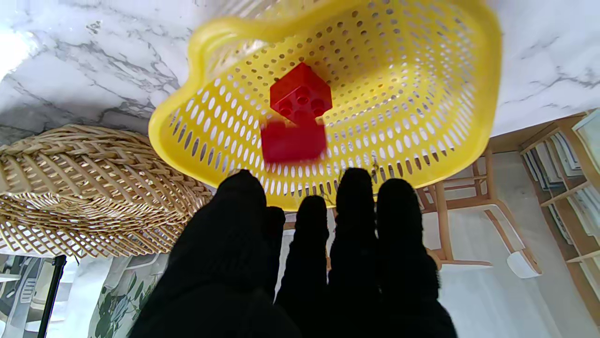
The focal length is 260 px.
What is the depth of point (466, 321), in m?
0.447
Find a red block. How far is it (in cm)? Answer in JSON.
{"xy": [301, 92], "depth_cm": 16.4}
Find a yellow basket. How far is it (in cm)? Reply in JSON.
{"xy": [403, 54], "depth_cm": 16.3}
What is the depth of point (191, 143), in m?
0.158
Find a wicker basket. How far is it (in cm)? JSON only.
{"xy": [115, 195], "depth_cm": 19.3}
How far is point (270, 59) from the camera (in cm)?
16.4
